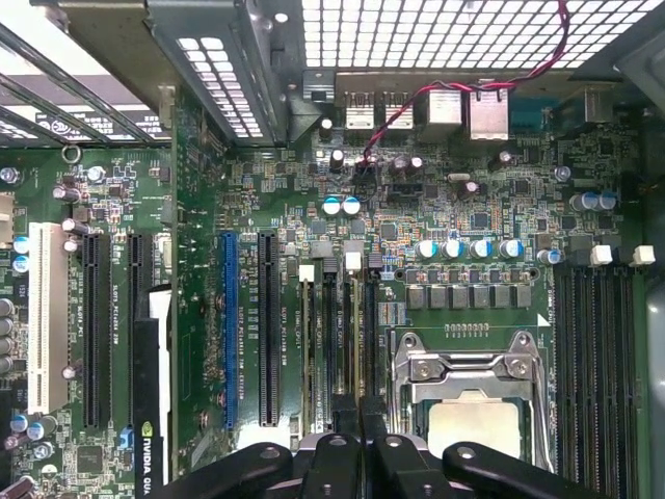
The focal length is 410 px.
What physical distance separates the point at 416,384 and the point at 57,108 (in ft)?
0.623

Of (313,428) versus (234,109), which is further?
(313,428)

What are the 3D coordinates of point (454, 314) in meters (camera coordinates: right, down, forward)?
(0.060, 0.029, 0.201)

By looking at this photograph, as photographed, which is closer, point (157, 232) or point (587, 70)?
point (587, 70)

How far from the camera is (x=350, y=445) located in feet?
0.360

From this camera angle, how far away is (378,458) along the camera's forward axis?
105mm

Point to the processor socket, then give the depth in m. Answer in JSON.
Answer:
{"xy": [468, 390], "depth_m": 0.194}

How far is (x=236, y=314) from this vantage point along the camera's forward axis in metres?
0.198

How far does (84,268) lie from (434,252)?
0.165m

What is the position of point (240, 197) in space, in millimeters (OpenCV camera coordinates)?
(-44, -29, 201)

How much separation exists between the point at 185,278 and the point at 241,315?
67 millimetres

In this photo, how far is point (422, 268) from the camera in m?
0.201

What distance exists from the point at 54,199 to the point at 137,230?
0.043m

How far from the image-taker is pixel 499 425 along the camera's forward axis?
19.2 centimetres

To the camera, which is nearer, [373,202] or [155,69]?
[155,69]

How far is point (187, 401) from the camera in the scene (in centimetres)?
13.6

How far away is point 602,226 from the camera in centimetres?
20.3

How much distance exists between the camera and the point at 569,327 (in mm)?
199
